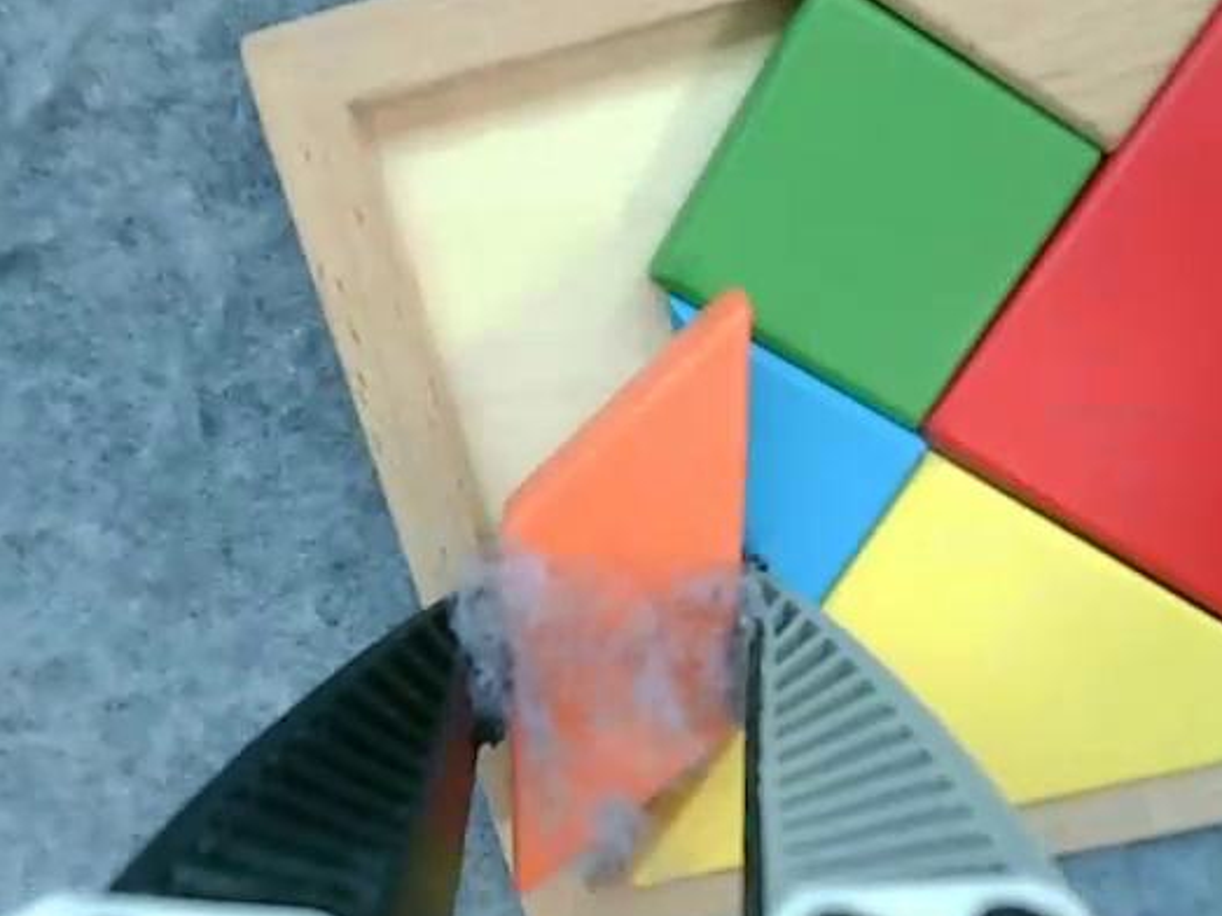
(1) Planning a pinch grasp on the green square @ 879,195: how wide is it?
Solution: 3.6 centimeters.
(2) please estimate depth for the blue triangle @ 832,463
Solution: 12.5 centimeters.
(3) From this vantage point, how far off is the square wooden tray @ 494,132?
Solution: 12.2 centimeters.
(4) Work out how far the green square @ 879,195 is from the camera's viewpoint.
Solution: 11.6 centimeters.
